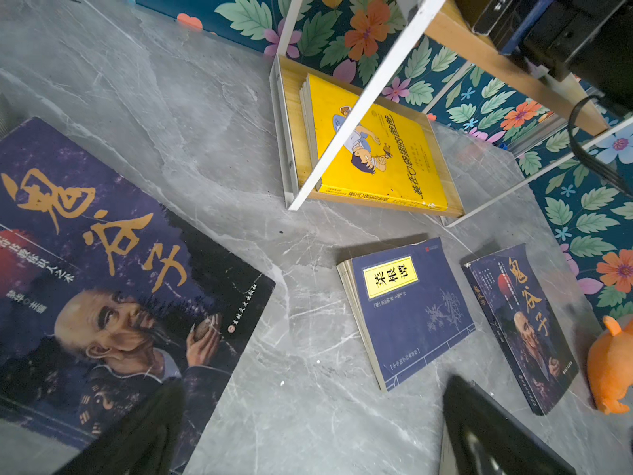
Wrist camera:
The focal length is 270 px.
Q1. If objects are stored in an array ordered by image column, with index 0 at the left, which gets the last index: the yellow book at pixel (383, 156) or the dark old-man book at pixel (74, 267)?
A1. the yellow book

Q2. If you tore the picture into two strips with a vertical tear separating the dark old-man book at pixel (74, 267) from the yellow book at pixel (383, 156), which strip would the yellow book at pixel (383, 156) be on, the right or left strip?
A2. right

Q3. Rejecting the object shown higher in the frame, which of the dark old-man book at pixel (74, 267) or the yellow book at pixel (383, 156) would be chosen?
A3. the dark old-man book

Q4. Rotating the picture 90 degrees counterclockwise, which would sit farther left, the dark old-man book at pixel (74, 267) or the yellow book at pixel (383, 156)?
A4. the yellow book

